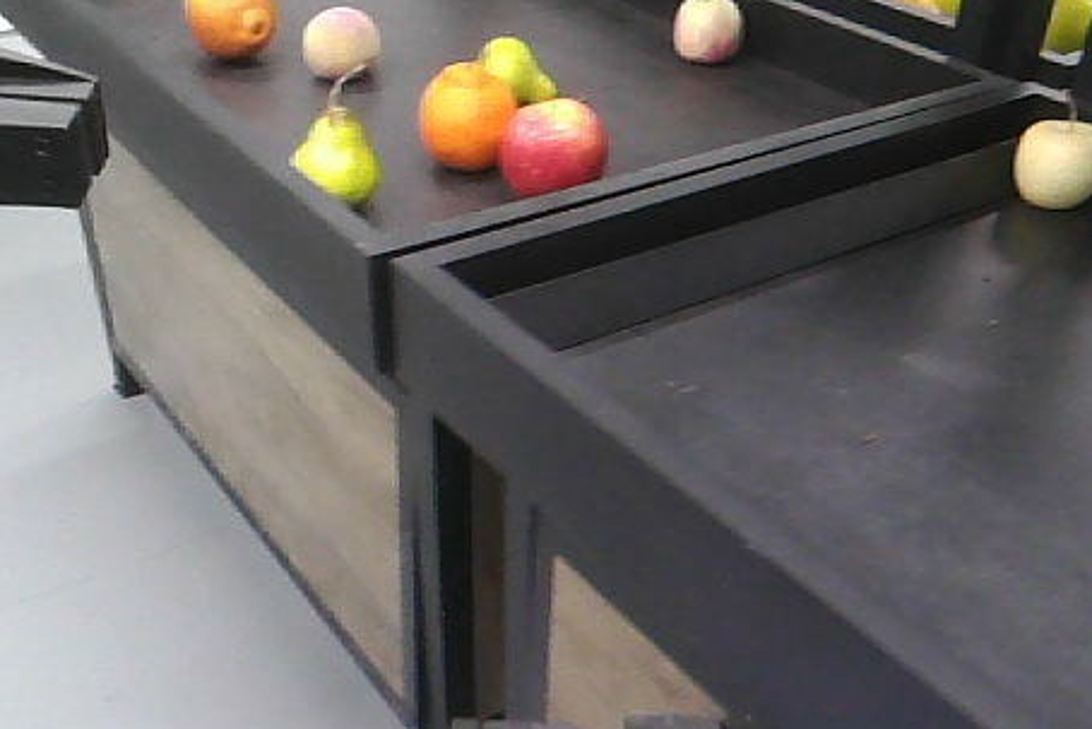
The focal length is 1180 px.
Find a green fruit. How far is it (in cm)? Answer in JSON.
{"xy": [337, 157], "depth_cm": 99.5}
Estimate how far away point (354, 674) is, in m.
1.52
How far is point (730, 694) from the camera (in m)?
0.66
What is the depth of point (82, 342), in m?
2.12
